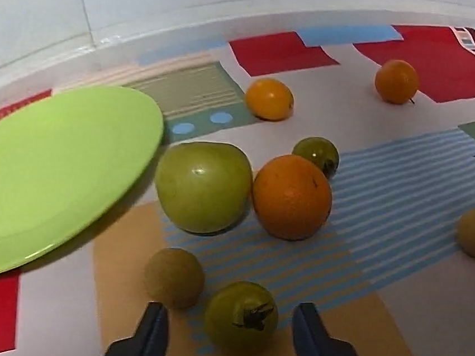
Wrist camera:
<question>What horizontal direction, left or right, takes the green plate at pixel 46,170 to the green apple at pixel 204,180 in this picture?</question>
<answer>Right</answer>
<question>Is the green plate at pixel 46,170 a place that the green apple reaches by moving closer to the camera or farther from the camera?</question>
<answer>Farther</answer>
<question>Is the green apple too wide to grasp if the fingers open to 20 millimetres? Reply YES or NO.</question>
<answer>YES</answer>
